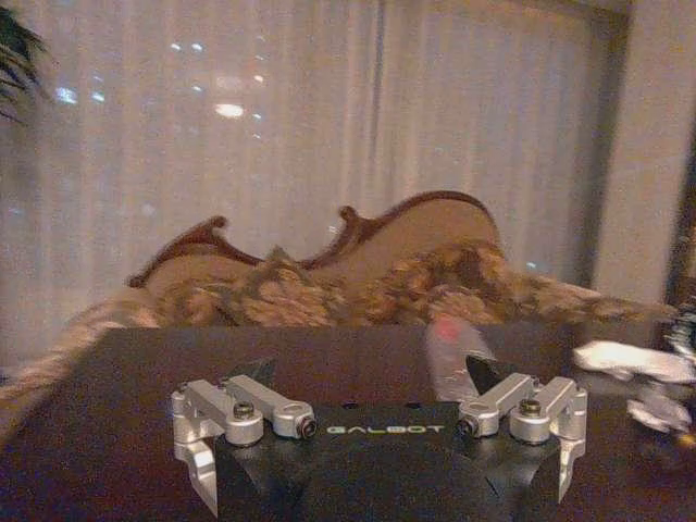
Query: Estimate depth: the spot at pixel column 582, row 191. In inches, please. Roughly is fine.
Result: around 122 in
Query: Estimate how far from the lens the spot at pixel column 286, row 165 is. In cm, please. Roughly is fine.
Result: around 243 cm
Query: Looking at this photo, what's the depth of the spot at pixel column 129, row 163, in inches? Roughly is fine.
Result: around 87 in
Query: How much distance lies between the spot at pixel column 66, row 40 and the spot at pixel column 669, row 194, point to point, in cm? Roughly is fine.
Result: around 309 cm
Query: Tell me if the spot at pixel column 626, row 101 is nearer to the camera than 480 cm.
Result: yes
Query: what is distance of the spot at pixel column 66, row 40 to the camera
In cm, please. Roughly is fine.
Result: around 205 cm
